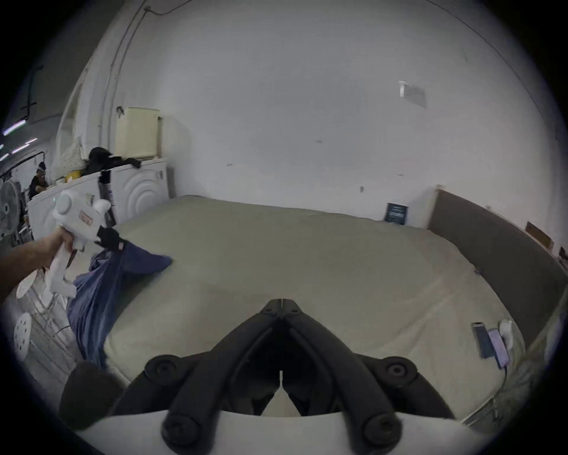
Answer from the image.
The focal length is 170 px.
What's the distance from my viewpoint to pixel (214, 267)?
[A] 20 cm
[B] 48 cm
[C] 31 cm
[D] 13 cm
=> B
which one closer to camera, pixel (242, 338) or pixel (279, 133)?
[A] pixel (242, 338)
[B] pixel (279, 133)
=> A
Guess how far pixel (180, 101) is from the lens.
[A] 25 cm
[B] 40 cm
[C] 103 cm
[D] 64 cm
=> C
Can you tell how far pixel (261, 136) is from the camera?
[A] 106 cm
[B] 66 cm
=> A
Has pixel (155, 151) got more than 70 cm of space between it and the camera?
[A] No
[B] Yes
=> B
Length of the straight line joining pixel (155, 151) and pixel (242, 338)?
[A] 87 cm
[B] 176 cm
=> B
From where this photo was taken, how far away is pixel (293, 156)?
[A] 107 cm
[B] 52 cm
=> A
